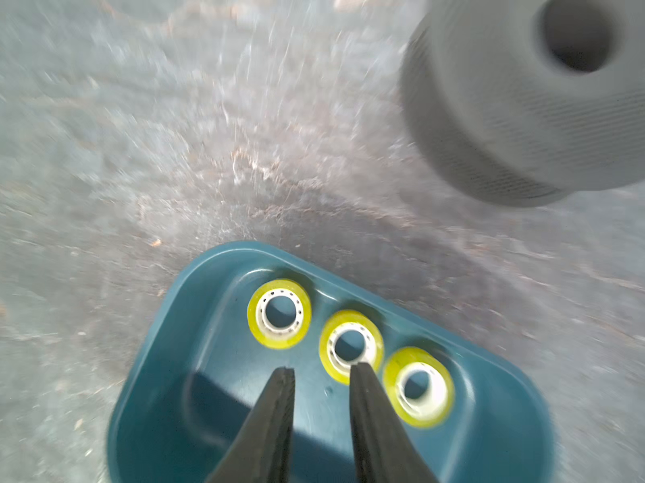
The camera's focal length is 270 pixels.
Along the gripper's pointing direction, would the yellow roll at (346, 320) lie beyond a 0.2 m advance?
[a] Yes [b] No
Answer:
b
To center the gripper's aim on the grey spool at (483, 178), which vertical direction in the camera picture?
[a] down [b] up
Answer:
b
Where is the tape roll at (276, 337) left-right relative to the gripper fingers, and how far?
[a] 0.04 m to the right [b] 0.04 m to the left
Answer:
b
